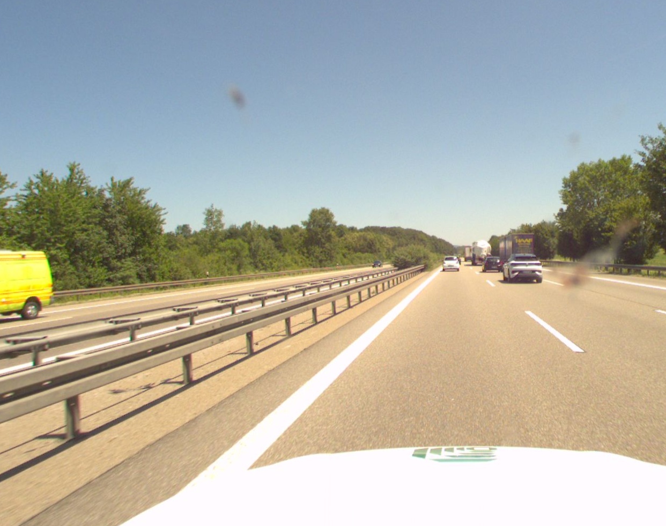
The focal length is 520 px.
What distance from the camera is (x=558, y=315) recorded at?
1217cm

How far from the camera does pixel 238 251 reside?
64.9 meters

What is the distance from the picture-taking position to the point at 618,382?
555cm

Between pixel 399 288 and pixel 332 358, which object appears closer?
pixel 332 358

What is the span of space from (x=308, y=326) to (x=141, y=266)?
36.6 metres

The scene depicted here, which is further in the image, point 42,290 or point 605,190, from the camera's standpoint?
point 605,190

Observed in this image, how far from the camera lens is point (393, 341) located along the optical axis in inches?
370

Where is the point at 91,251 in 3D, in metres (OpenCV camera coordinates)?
(-15.86, -0.86, 40.50)

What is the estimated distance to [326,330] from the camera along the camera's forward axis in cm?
1139

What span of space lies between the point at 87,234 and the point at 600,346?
130ft

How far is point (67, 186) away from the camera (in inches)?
1590

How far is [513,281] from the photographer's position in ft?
85.0

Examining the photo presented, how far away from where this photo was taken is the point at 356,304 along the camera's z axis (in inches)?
693

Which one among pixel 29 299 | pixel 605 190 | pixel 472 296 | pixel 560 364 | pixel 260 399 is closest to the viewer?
pixel 260 399

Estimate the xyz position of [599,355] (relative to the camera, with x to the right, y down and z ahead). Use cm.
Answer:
(393, 137, 705)

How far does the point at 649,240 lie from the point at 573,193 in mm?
19439

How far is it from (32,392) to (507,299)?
14.7 m

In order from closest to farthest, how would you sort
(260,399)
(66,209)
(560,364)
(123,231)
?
1. (260,399)
2. (560,364)
3. (66,209)
4. (123,231)

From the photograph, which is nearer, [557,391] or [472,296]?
[557,391]

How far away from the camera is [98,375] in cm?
503

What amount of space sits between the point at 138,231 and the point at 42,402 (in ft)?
145

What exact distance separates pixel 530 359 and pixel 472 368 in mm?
960

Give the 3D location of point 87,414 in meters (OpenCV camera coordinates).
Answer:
(-2.41, 1.54, 6.10)
